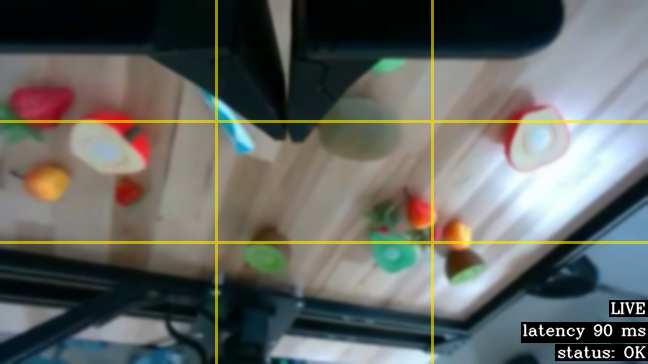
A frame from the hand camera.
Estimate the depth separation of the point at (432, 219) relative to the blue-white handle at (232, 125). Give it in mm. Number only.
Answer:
73
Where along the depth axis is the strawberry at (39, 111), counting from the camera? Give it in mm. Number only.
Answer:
237
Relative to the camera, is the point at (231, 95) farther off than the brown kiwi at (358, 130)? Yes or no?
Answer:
No.
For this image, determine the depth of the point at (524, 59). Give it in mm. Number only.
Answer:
276
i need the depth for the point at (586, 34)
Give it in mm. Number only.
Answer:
268
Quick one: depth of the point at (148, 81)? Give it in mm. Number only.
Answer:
256
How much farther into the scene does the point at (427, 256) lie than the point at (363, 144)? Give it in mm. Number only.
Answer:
170
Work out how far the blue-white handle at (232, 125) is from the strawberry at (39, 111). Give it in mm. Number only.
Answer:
136
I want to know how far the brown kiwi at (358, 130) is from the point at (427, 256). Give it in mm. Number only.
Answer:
250
